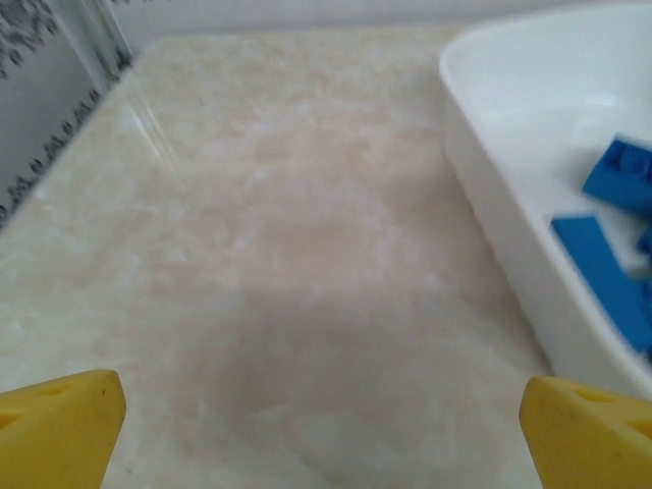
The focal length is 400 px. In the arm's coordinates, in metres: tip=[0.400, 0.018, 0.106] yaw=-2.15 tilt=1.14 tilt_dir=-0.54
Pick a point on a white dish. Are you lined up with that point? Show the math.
White dish: pixel (544, 87)
Going straight down, the gripper lands at: (341, 470)
Gap right in the picture ≈ 0.137 m
Gap up in the picture ≈ 0.207 m
Picture right, in the arm's axes = (cos(yaw), sin(yaw)) = (cos(-2.15), sin(-2.15)) = (-0.547, -0.837)
Picture up, in the arm's axes = (-sin(yaw), cos(yaw)) = (0.837, -0.547)
Move = gap right · picture right + gap up · picture up = 0.137 · (-0.547, -0.837) + 0.207 · (0.837, -0.547) = (0.098, -0.228) m
Target = tip + move = (0.400, 0.018) + (0.098, -0.228) = (0.498, -0.210) m
Distance to move = √(0.098² + (-0.228)²) = 0.248 m
Lined up (within 0.02 m)? 0.248 ≥ 0.02, so no
